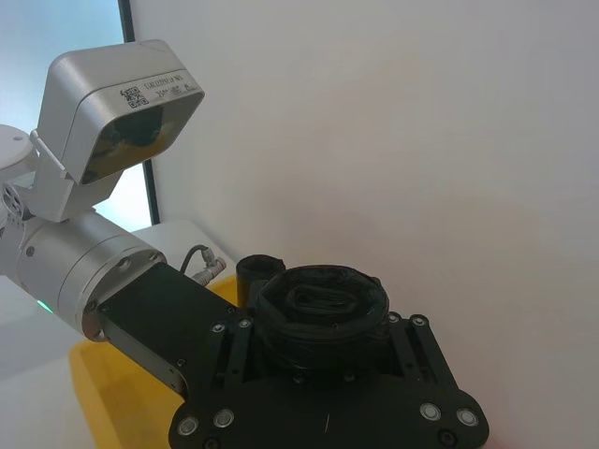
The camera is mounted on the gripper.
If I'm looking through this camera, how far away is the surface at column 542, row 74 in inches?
about 8.8 inches
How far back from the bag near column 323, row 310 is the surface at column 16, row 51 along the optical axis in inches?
about 20.6 inches
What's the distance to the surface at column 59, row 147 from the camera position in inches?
about 5.2 inches
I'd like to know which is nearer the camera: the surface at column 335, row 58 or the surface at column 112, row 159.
the surface at column 112, row 159
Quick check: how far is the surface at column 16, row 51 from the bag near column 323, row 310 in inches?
about 32.1 inches
